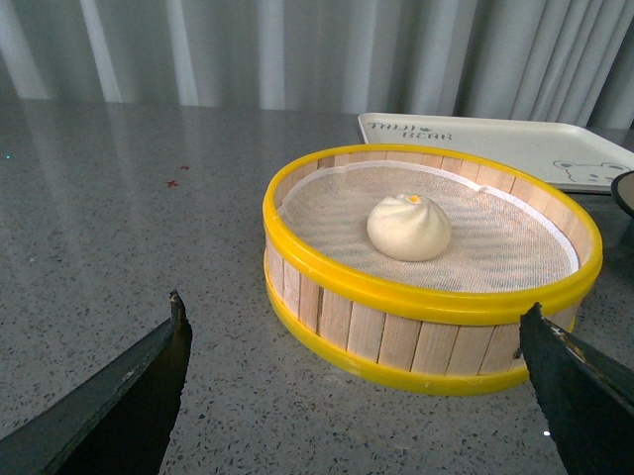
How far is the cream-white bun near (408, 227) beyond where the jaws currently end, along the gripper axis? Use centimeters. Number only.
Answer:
15.1
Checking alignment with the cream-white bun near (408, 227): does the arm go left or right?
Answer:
right
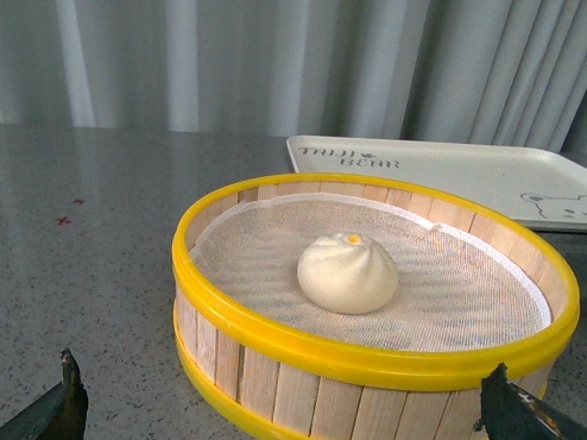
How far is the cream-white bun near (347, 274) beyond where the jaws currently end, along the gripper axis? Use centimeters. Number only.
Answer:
15.0
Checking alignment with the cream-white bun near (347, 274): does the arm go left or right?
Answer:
right
